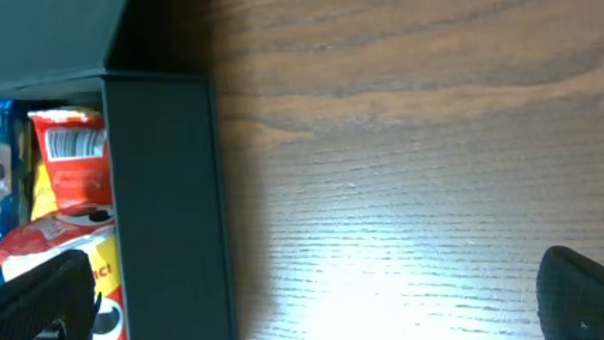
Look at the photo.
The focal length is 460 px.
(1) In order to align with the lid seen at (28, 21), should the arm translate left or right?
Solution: left
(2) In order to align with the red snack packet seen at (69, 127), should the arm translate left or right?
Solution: left
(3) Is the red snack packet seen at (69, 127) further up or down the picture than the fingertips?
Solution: up
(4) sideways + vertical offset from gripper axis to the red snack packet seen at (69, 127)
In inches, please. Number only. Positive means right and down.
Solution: [-5.9, 2.1]
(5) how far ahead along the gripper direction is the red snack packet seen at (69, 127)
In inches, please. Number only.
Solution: 7.1
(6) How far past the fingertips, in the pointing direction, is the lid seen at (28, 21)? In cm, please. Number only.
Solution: 19.3
